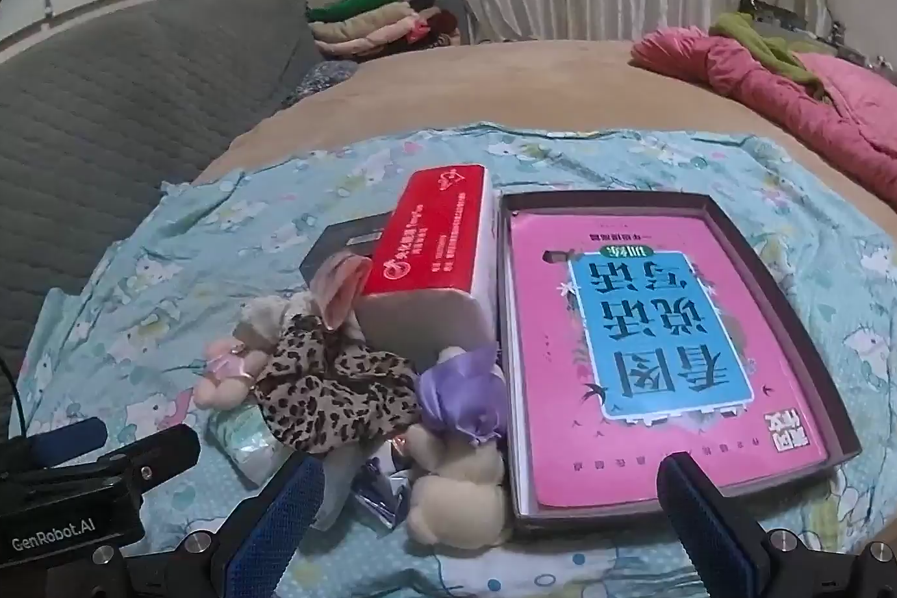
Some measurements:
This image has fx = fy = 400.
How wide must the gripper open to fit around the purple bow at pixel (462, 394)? 0.045 metres
